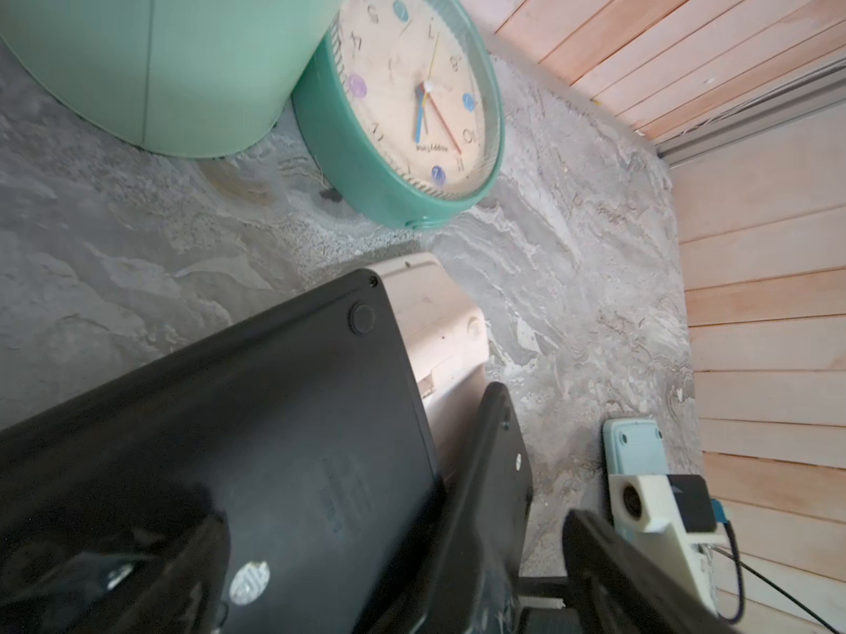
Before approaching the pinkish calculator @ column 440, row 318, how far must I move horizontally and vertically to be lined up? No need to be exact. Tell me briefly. 2 cm right and 1 cm up, then it's aligned.
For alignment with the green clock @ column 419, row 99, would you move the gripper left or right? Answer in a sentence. I'd say right.
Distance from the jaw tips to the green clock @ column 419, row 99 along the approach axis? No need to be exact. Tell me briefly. 14 cm in the pointing direction.
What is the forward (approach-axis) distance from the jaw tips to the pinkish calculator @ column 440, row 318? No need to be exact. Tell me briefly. Around 10 cm forward.
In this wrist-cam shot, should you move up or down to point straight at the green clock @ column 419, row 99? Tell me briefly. Direction: up.
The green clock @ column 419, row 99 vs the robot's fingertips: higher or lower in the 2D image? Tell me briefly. The green clock @ column 419, row 99 is higher in the 2D image.
